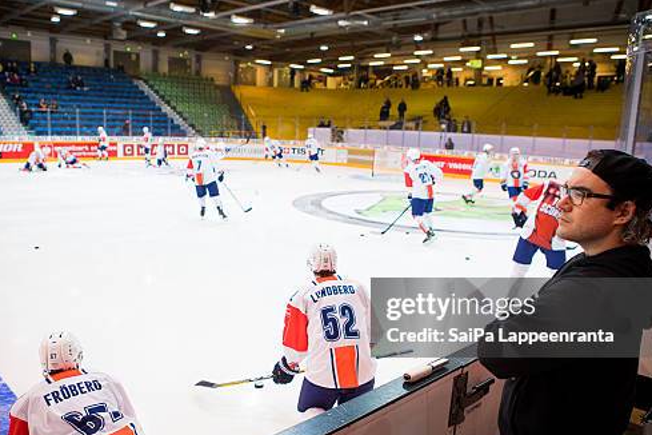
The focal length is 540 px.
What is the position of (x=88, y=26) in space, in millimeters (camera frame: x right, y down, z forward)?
(-11279, -9091, 25392)

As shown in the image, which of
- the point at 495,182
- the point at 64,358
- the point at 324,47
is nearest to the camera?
the point at 64,358

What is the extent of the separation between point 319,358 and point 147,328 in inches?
93.1

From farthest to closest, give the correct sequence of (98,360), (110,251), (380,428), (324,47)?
(324,47), (110,251), (98,360), (380,428)

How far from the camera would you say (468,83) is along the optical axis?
1267 inches

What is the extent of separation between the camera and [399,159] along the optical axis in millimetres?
21001

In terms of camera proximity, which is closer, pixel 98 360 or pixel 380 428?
pixel 380 428

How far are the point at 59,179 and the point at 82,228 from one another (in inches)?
289

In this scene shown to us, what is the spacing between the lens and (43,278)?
19.4 feet

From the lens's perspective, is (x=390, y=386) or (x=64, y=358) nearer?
(x=390, y=386)

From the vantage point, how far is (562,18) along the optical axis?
2246cm

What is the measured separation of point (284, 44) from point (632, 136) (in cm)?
2835

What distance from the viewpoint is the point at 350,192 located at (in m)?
14.7

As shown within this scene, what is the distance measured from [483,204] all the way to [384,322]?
10.4 metres

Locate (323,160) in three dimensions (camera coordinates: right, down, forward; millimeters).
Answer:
(-134, -2505, 24105)

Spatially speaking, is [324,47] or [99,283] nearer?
[99,283]

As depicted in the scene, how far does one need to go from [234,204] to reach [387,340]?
8157 mm

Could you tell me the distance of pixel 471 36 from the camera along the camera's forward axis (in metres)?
24.2

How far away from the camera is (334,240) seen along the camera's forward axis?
8.48m

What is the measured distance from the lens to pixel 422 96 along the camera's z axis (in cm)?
3008

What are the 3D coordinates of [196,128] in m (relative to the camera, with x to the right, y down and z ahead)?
(-6.45, -4.42, 26.82)

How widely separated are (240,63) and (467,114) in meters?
15.5

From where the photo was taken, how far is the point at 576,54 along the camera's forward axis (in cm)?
2641
